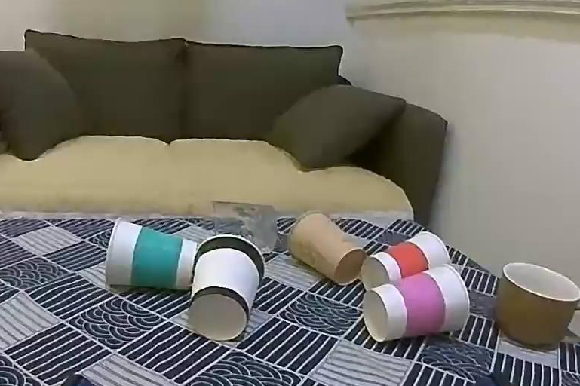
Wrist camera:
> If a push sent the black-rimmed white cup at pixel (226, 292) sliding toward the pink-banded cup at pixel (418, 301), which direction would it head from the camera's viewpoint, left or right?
Right.
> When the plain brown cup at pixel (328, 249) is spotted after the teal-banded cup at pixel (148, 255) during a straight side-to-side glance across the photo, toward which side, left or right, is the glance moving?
Right.
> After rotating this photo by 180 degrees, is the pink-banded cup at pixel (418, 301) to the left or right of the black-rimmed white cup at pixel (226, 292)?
Left.
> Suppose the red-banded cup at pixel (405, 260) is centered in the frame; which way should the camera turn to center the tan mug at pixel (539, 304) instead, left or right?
Right.
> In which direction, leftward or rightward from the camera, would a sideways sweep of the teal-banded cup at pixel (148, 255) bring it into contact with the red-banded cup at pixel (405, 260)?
Rightward.
